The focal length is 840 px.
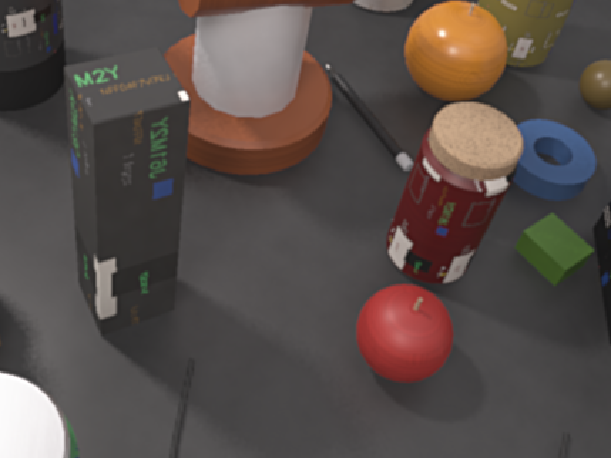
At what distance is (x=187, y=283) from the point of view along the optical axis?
55.9cm

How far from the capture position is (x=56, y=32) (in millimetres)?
607

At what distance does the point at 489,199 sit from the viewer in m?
0.517

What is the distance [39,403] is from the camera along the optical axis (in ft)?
1.223

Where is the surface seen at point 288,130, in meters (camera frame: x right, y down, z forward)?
(-0.012, -0.072, 0.612)

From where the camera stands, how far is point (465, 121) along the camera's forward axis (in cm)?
51.4

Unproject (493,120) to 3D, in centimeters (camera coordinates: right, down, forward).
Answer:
(11.7, -6.8, 51.9)

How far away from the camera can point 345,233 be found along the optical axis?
0.606 m

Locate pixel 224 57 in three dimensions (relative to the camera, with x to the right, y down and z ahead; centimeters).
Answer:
(-5.6, -11.8, 57.5)

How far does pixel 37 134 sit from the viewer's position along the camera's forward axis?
0.618 meters

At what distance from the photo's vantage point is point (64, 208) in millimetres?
581

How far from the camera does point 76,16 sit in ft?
2.316
